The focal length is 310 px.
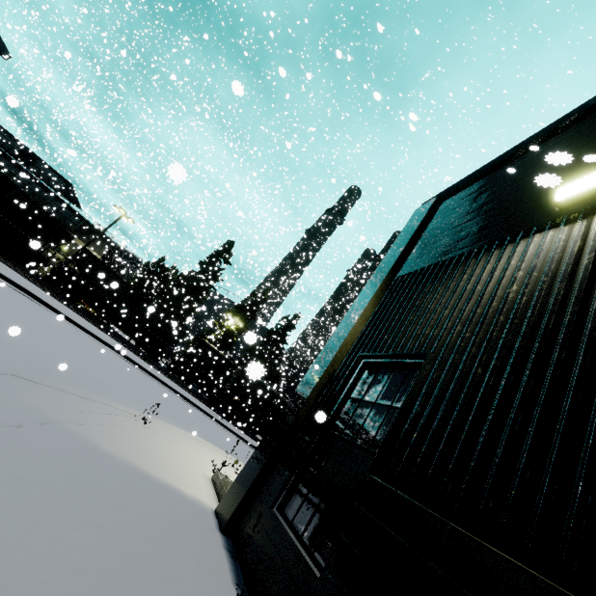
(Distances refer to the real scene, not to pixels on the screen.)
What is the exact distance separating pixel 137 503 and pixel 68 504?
0.97 m

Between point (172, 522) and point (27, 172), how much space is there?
4441 centimetres

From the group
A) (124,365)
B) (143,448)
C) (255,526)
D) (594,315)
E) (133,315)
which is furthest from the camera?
(133,315)

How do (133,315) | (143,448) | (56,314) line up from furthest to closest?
(133,315) > (56,314) > (143,448)

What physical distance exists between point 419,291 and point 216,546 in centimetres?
455

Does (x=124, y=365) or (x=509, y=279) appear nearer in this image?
(x=509, y=279)

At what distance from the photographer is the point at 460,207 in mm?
6145

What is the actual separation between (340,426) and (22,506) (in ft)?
11.2

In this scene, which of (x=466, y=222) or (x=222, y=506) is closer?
(x=222, y=506)

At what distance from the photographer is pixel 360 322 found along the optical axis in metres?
5.78

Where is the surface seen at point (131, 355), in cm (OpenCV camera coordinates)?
(-1169, 405, 2176)

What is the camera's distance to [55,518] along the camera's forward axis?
238 cm

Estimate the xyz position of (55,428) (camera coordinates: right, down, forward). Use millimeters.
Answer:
(-2911, 1572, 3717)

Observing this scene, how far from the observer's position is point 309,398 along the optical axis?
16.9 ft

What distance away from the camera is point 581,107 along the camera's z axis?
15.6 ft

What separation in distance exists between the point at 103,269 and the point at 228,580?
3037 cm

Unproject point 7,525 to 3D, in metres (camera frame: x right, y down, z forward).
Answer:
(-1.91, 1.49, 2.03)

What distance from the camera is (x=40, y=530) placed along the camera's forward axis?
218 cm

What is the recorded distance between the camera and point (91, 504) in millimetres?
2850

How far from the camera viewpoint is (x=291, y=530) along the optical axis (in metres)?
3.64

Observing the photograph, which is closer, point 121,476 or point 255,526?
point 121,476

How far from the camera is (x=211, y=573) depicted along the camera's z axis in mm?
3220

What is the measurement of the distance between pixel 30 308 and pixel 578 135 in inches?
668
